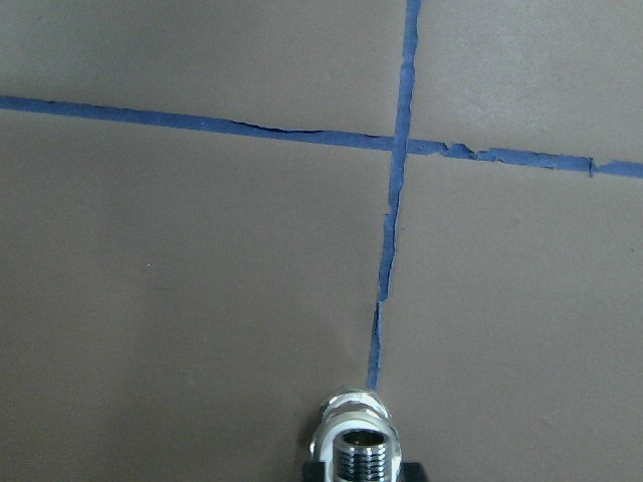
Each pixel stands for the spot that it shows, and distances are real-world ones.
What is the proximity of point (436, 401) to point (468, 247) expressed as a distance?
100 mm

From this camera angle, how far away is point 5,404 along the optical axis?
0.990ft

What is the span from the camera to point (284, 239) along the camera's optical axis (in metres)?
0.309

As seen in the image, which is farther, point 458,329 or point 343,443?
point 458,329

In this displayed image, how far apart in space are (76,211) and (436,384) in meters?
0.265

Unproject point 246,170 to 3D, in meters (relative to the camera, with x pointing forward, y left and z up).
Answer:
(0.315, 0.052, 0.047)

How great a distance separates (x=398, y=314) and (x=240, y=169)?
143 millimetres

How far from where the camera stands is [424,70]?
319mm

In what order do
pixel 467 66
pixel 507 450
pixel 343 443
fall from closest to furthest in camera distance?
1. pixel 343 443
2. pixel 507 450
3. pixel 467 66

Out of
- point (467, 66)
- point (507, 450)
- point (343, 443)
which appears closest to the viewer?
point (343, 443)

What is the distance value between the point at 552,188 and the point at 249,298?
0.212m

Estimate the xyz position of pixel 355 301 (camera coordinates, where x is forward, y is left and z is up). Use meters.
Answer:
(0.302, -0.021, -0.041)

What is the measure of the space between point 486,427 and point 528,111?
208mm

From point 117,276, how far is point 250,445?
141 mm

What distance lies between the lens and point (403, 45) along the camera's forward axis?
1.055 feet

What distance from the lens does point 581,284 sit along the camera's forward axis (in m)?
0.298

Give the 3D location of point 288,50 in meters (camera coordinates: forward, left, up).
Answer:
(0.324, 0.024, 0.132)

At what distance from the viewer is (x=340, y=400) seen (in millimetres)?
290

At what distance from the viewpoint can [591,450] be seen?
286 mm

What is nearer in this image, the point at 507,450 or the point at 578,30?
the point at 507,450

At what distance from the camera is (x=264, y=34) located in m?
0.327

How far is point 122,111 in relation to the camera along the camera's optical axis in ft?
1.062

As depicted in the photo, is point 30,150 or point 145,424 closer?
point 145,424
